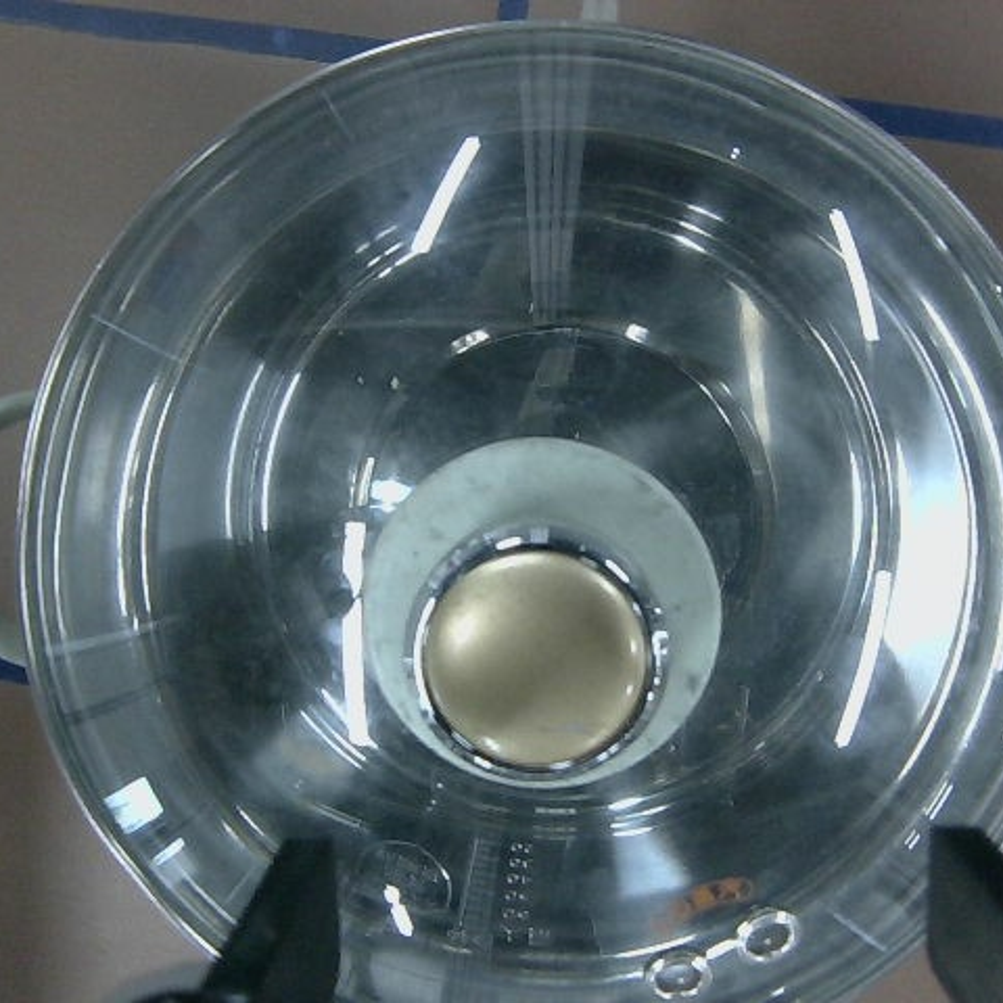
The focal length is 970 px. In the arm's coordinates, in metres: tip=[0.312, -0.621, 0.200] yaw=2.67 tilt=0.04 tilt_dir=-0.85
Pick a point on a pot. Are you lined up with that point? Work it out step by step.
Pot: at (556, 490)
Spot straight below the gripper: (609, 617)
Offset right in the picture ~ -0.012 m
Offset up in the picture ~ 0.059 m
Picture right, in the arm's axes = (cos(yaw), sin(yaw)) = (cos(2.67), sin(2.67)) = (-0.891, 0.454)
Picture up, in the arm's axes = (-sin(yaw), cos(yaw)) = (-0.454, -0.891)
Move = offset right * picture right + offset up * picture up = -0.012 * (-0.891, 0.454) + 0.059 * (-0.454, -0.891) = (-0.016, -0.058) m
Target = tip + move = (0.312, -0.621) + (-0.016, -0.058) = (0.296, -0.679) m
Distance to move = sqrt((-0.016)**2 + (-0.058)**2) = 0.060 m
Lined up (within 0.02 m)? 0.060 >= 0.02, so no
